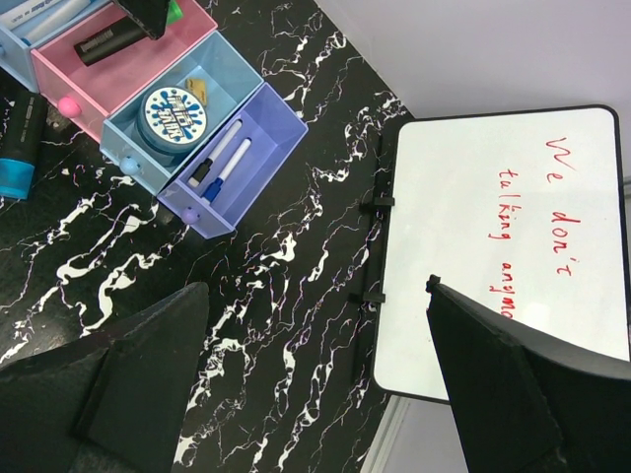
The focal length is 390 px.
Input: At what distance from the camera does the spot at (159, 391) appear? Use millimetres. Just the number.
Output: 106
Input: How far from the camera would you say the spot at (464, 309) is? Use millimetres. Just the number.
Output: 112
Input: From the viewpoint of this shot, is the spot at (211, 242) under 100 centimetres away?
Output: yes
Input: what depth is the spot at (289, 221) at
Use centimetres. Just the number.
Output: 51.8
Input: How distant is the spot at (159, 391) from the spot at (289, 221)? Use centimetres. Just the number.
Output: 41.7
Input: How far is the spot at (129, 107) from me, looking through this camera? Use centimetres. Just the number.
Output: 36.7
